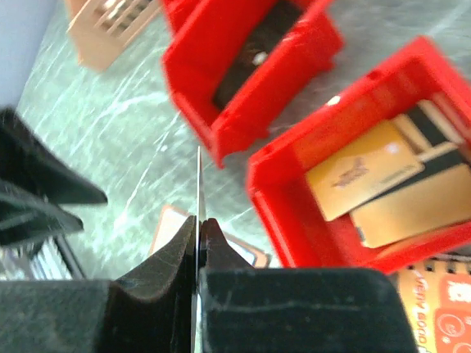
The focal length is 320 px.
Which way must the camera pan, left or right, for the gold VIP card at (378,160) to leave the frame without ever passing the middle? left
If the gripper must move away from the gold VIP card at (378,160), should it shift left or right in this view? left
